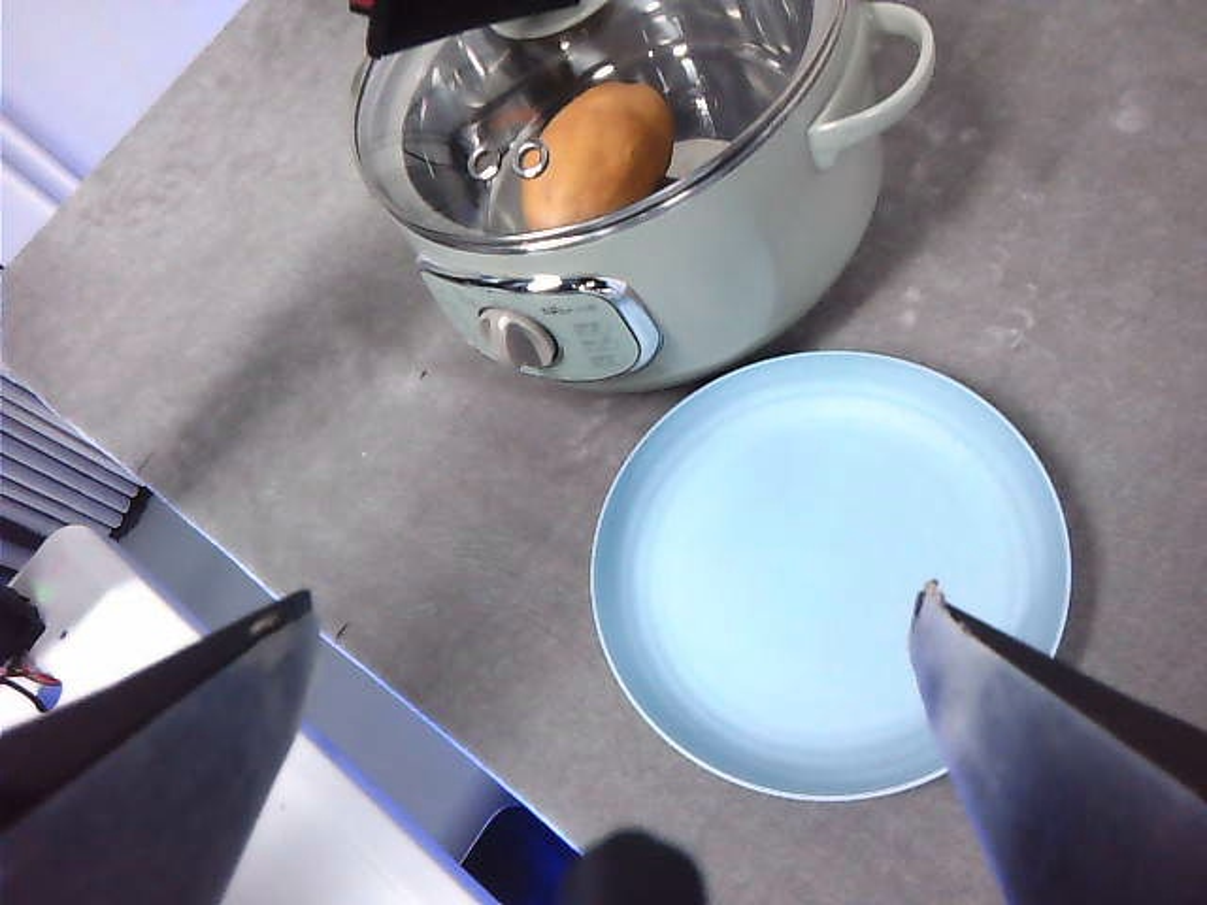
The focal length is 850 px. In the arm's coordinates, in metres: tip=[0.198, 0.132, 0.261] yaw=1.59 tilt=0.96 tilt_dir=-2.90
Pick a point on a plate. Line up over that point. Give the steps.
Plate: at (777, 523)
Spot straight below the gripper: (798, 835)
Error right in the image ≈ 0.007 m (measured parallel to the ground, though from here the point appears left of the landing spot)
Error up in the image ≈ 0.131 m
Image right, in the arm's axes = (cos(yaw), sin(yaw)) = (cos(1.59), sin(1.59)) = (-0.019, 1.000)
Image up, in the arm's axes = (-sin(yaw), cos(yaw)) = (-1.000, -0.019)
Move = error right * image right + error up * image up = 0.007 * (-0.019, 1.000) + 0.131 * (-1.000, -0.019) = (-0.131, 0.005) m
Target = tip + move = (0.198, 0.132) + (-0.131, 0.005) = (0.067, 0.137) m
Length of the move = sqrt((-0.131)^2 + 0.005^2) = 0.131 m
Lined up already (within 0.02 m)? 0.131 >= 0.02, so no
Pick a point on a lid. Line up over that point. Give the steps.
Lid: at (455, 112)
Spot straight below the gripper: (798, 835)
Error right in the image ≈ -0.135 m
Error up in the image ≈ 0.350 m
Image right, in the arm's axes = (cos(yaw), sin(yaw)) = (cos(1.59), sin(1.59)) = (-0.019, 1.000)
Image up, in the arm's axes = (-sin(yaw), cos(yaw)) = (-1.000, -0.019)
Move = error right * image right + error up * image up = -0.135 * (-0.019, 1.000) + 0.350 * (-1.000, -0.019) = (-0.347, -0.142) m
Target = tip + move = (0.198, 0.132) + (-0.347, -0.142) = (-0.149, -0.010) m
Length of the move = sqrt((-0.347)^2 + (-0.142)^2) = 0.375 m
Lined up already (within 0.02 m)? 0.375 >= 0.02, so no
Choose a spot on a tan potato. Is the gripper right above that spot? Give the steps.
Tan potato: at (610, 142)
Spot straight below the gripper: (798, 835)
Error right in the image ≈ -0.045 m
Error up in the image ≈ 0.289 m
Image right, in the arm's axes = (cos(yaw), sin(yaw)) = (cos(1.59), sin(1.59)) = (-0.019, 1.000)
Image up, in the arm's axes = (-sin(yaw), cos(yaw)) = (-1.000, -0.019)
Move = error right * image right + error up * image up = -0.045 * (-0.019, 1.000) + 0.289 * (-1.000, -0.019) = (-0.288, -0.050) m
Target = tip + move = (0.198, 0.132) + (-0.288, -0.050) = (-0.090, 0.082) m
Length of the move = sqrt((-0.288)^2 + (-0.050)^2) = 0.292 m
Lined up (within 0.02 m)? 0.292 >= 0.02, so no
